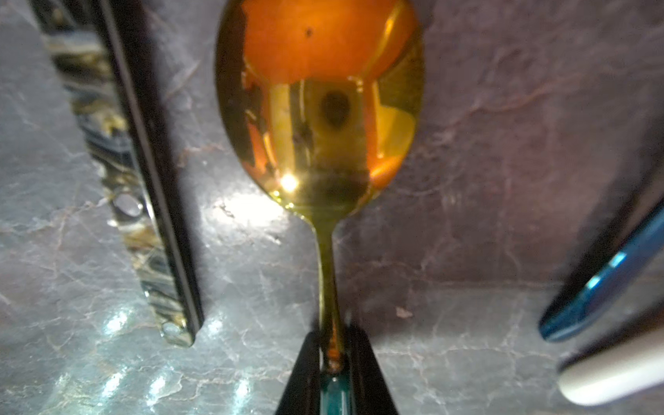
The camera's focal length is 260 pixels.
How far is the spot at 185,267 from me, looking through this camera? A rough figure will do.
8 cm
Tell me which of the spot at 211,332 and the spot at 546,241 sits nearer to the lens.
The spot at 546,241
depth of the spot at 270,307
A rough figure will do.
9 cm
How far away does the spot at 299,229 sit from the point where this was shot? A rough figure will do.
8 cm
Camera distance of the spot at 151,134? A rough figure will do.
6 cm
